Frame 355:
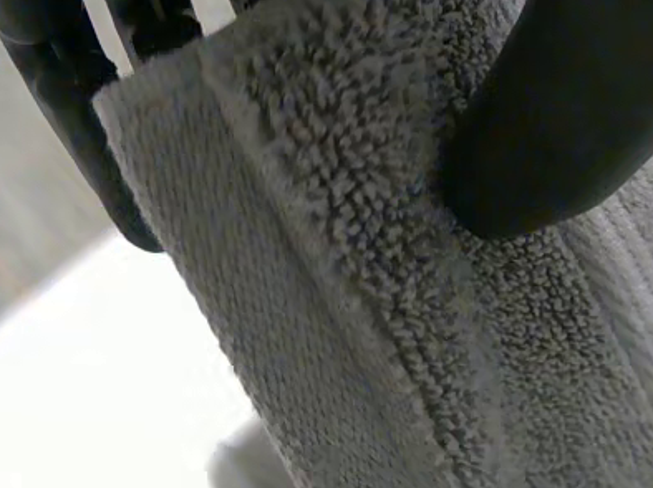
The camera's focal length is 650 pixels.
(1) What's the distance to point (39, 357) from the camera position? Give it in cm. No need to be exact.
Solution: 56 cm
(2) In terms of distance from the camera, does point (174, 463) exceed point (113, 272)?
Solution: No
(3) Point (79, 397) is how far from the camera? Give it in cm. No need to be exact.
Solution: 49 cm
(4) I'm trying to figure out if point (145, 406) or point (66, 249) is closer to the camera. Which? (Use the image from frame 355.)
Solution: Point (145, 406)
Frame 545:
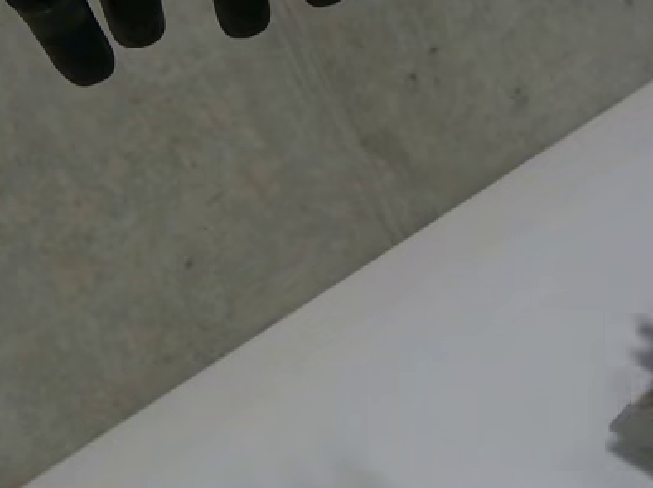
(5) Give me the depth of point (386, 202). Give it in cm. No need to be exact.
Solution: 71 cm
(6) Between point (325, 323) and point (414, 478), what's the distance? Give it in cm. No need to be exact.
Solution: 25 cm
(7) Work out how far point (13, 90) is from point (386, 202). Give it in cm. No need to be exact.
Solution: 38 cm
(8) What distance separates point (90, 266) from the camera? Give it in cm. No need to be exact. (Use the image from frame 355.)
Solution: 65 cm
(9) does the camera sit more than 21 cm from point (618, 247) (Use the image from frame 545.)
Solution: Yes
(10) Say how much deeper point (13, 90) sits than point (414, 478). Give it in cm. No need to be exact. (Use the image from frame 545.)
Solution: 21 cm
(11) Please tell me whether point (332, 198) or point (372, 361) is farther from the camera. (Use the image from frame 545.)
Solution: Point (332, 198)
